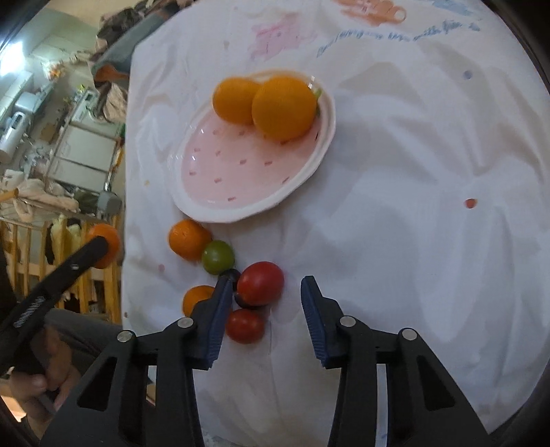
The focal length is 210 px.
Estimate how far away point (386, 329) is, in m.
0.100
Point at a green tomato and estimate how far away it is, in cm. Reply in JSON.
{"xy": [217, 256], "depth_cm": 18.4}
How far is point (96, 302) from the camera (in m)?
1.311
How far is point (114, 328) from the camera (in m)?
0.294
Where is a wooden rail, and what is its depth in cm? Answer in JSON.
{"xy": [107, 292], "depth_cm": 114.6}
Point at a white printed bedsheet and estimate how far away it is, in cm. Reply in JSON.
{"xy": [413, 206], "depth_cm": 11.3}
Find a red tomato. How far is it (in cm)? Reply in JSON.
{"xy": [261, 284], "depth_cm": 14.3}
